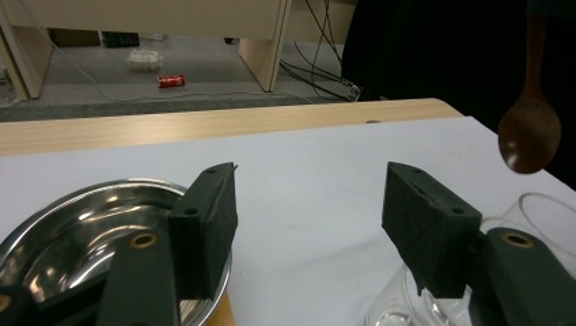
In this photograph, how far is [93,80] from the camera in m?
1.549

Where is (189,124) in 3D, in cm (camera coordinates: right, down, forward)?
(-13.7, -5.5, 41.4)

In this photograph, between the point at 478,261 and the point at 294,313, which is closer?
the point at 478,261

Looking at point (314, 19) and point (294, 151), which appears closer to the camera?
point (294, 151)

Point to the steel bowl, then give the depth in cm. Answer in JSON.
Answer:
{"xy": [82, 224], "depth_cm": 21.4}

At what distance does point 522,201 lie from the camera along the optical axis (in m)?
0.267

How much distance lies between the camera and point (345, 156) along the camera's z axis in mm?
393

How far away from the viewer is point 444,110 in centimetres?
62.2

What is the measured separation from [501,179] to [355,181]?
24.7 centimetres

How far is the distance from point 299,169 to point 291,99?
5.097 feet

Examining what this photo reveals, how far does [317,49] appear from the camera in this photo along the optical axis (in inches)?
98.50

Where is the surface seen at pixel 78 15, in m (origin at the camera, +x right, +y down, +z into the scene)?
(-0.875, -0.620, 1.222)

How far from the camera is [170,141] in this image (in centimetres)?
37.8

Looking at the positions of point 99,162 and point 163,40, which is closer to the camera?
point 99,162

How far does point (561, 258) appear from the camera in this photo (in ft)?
0.731

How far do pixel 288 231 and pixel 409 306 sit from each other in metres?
0.139

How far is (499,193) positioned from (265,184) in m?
0.328

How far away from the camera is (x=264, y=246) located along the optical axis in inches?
10.59
